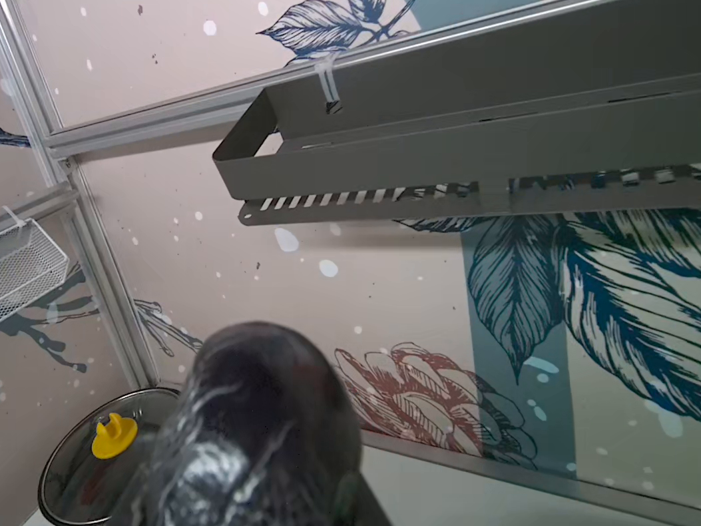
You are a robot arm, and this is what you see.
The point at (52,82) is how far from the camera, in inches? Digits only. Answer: 21.8
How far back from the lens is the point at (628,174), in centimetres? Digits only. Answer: 27.5
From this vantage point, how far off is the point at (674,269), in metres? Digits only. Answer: 0.441
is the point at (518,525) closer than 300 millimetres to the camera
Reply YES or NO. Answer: NO
